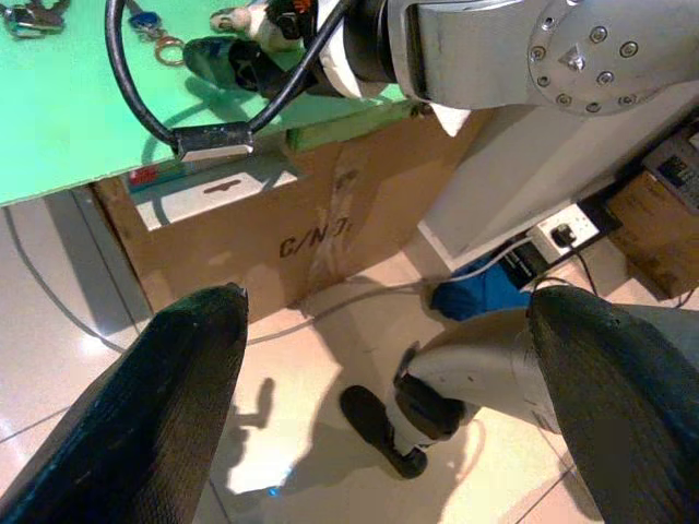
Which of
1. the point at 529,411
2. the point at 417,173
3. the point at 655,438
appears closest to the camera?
the point at 655,438

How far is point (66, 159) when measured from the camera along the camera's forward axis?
23.1 centimetres

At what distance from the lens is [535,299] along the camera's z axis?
0.331ft

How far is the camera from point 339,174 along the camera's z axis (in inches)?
20.20

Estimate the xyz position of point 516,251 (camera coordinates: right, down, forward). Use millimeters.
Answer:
(347, -25, 934)

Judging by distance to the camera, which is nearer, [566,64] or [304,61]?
[566,64]

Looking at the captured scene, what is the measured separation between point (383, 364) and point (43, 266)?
632 mm

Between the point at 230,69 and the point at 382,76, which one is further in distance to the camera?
the point at 230,69

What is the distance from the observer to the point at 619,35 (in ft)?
0.491

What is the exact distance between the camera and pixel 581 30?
0.504 ft

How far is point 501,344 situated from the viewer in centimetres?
34.3

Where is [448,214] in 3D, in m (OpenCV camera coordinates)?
(0.185, -0.095, 0.854)

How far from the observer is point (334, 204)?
58.3 centimetres

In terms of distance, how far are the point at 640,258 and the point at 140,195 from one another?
1187 millimetres

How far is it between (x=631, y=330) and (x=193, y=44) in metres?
0.283

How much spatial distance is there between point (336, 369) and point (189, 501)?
76.6cm

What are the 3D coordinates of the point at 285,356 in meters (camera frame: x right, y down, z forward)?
(-0.124, 0.172, 0.808)

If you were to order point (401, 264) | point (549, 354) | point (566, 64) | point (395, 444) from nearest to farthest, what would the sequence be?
1. point (549, 354)
2. point (566, 64)
3. point (395, 444)
4. point (401, 264)

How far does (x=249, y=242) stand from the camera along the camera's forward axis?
0.538m

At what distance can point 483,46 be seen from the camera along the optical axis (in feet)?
0.565

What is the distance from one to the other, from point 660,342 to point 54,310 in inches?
33.72

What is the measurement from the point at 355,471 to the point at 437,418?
0.366 metres
